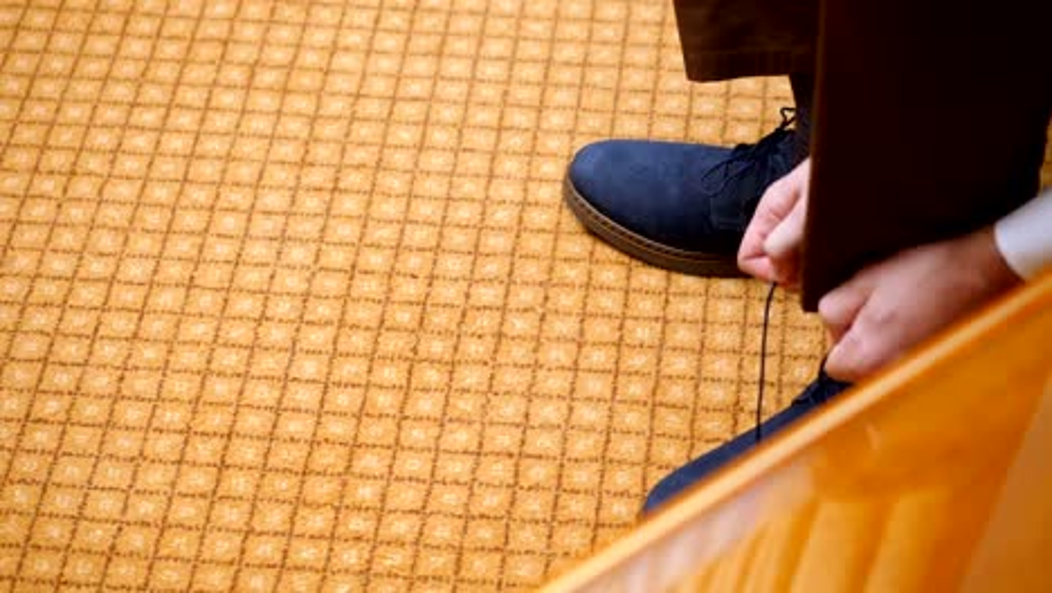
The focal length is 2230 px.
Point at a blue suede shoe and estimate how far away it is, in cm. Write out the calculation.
Location: (677, 196)
Edges: (569, 207), (799, 160)
Span in the image = √((799 − 569)² + (207 − 160)²) = 235 px
Physical span ≈ 19.0 cm
Depth = focal length × physical span / span in the image = 2230 × 19.0 / 235 = 180.3 cm
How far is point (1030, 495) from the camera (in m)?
1.09
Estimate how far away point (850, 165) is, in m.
1.21
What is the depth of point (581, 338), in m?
1.79
